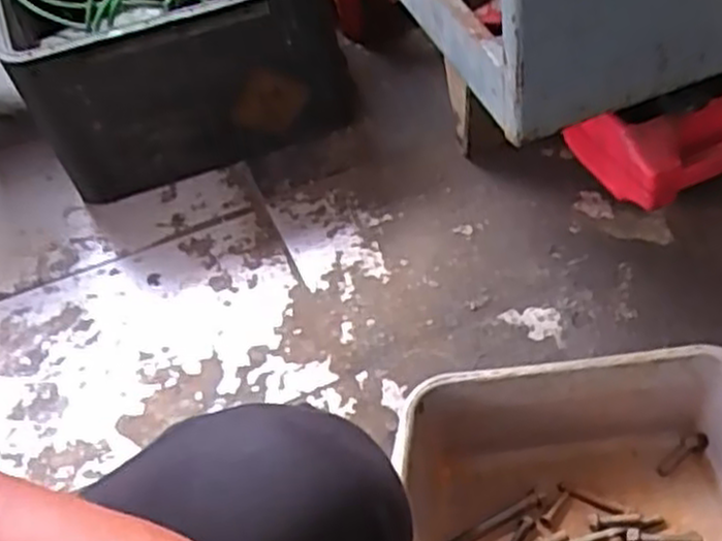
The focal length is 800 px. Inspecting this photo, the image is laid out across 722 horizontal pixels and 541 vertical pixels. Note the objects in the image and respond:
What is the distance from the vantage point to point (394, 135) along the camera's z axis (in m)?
1.056

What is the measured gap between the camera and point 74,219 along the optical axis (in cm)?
102.1

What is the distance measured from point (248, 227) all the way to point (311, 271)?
102mm

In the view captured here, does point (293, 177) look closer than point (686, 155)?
No

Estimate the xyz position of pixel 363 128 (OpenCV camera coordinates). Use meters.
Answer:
(0.010, -0.182, 1.083)

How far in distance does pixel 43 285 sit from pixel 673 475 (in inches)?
28.01

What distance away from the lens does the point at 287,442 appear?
0.340 metres

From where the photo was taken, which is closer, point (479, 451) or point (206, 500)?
point (206, 500)

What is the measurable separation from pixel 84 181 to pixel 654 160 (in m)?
0.654

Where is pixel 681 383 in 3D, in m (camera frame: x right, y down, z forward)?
(0.297, 0.104, 0.697)

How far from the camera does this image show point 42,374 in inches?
34.88

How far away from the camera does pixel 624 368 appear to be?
2.257 feet

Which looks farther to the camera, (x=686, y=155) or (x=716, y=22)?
(x=686, y=155)

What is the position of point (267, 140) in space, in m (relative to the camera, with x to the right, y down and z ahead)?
(-0.108, -0.155, 1.038)

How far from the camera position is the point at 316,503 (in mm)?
322

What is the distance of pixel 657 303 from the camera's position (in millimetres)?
855

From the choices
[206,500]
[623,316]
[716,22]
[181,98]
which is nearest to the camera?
[206,500]

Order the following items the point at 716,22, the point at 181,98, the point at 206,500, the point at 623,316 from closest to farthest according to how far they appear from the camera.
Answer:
the point at 206,500 < the point at 716,22 < the point at 623,316 < the point at 181,98

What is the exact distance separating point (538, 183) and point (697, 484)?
0.432 meters

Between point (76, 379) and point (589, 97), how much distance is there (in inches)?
23.54

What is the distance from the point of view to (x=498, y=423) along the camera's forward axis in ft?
2.392

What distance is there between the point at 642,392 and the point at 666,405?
3.2cm

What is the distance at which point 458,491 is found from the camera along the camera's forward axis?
0.746m
